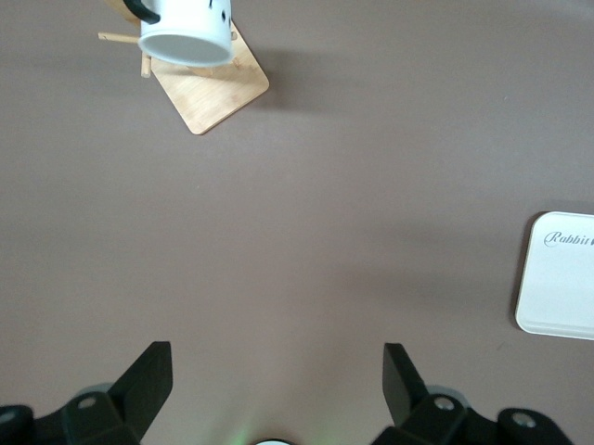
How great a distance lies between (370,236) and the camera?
0.64 meters

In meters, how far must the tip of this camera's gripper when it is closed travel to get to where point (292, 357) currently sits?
0.56

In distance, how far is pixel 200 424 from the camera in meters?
0.72

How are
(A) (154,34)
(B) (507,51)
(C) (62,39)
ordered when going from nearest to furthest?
1. (A) (154,34)
2. (B) (507,51)
3. (C) (62,39)

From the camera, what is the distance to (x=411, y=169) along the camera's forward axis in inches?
24.50

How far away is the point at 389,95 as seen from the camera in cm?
60.7

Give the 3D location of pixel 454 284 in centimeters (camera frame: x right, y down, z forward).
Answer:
(27.9, 10.4, 64.7)

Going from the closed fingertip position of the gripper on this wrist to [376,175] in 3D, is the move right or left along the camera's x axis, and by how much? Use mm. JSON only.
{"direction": "right", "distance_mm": 144}

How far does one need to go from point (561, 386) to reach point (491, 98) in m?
0.54

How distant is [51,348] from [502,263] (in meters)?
0.88

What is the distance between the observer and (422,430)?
9.1 cm

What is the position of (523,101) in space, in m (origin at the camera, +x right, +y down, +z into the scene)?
(0.373, -0.209, 0.594)

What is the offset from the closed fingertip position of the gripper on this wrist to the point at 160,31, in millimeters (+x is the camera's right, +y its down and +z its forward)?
(-113, -234, 149)

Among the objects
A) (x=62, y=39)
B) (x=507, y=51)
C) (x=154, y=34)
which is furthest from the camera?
(x=62, y=39)

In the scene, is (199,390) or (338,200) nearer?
(338,200)

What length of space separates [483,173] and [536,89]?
159mm

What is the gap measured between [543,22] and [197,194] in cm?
64.3

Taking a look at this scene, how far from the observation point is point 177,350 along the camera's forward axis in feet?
2.30

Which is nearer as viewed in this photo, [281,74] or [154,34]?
[154,34]

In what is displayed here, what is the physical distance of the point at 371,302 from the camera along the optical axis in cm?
66.2

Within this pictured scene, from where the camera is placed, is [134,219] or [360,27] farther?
[134,219]

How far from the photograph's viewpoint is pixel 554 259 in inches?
24.62

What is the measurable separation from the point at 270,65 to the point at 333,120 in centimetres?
14.2

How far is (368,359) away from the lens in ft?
2.23

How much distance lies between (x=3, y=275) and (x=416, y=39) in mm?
884

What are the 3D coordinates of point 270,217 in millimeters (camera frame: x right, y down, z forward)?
(-53, -16, 651)

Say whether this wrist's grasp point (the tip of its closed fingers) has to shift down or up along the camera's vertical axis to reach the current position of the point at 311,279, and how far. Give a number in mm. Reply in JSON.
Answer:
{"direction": "down", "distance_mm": 35}
